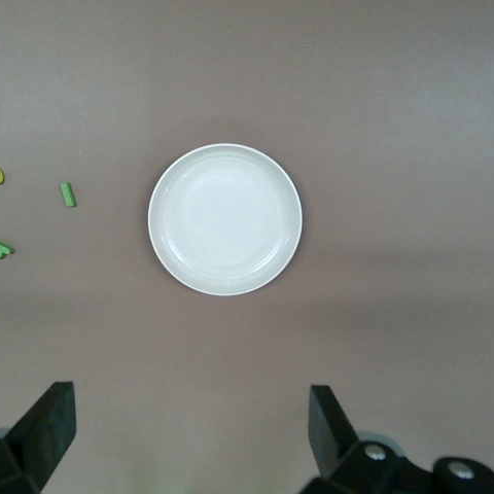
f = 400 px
1. Is the plate at <224, 208> more than 32 centimetres in width? True or false?
False
2. What distance separates the plate at <224, 208> from the camera, in cm? A rough figure will do. Don't use digits.
Fifty-three centimetres
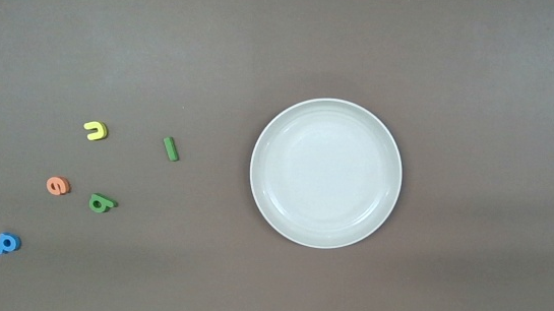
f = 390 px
3. What distance separates the plate at <325, 164> from the camera, in cm? A rough figure will do. Don't use digits.
Fifty-three centimetres
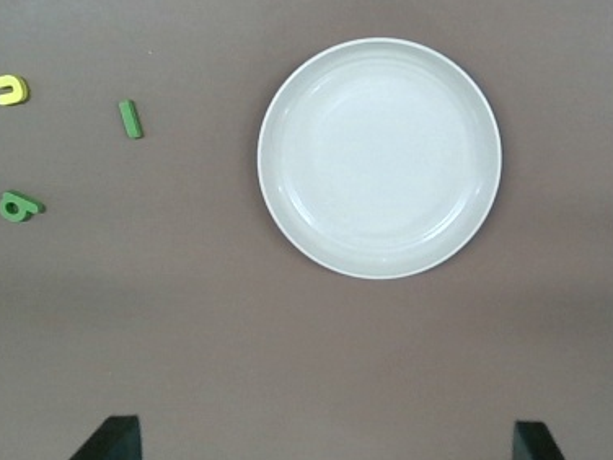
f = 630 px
4. What distance separates the plate at <379, 141> from the camera, in cm? A rough figure will do. Don't use digits.
Fifty-three centimetres
